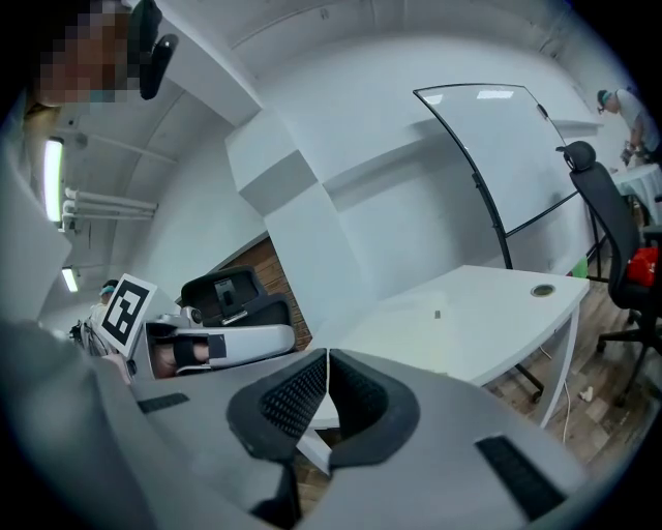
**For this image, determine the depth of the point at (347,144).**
roughly 75.4 cm

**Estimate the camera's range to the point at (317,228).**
roughly 80.7 cm

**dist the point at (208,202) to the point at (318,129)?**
roughly 103.0 cm

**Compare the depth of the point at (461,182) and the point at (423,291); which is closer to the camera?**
the point at (423,291)

